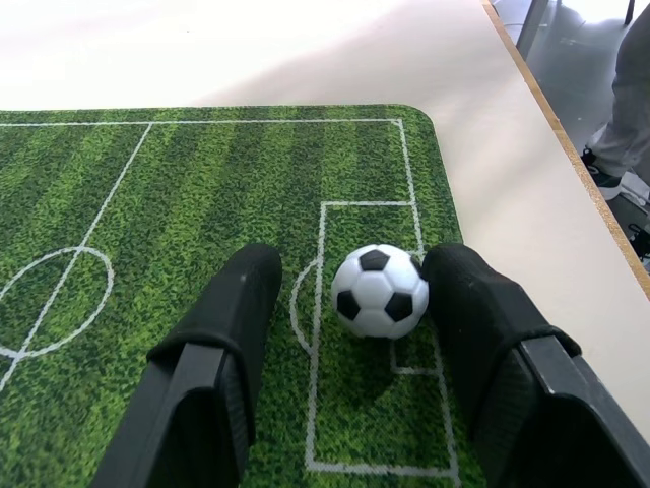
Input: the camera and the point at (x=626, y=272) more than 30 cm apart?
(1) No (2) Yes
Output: 1
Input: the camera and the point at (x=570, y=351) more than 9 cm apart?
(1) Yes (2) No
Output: 2
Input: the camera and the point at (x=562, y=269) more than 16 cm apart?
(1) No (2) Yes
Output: 1
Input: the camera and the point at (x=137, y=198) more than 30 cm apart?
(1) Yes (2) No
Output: 2
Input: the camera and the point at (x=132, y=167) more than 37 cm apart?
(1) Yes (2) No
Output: 2
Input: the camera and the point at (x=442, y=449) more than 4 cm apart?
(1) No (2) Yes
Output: 2
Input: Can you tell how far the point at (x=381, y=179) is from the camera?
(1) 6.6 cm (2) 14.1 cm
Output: 2
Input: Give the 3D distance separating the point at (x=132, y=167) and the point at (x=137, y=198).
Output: 1.8 cm.
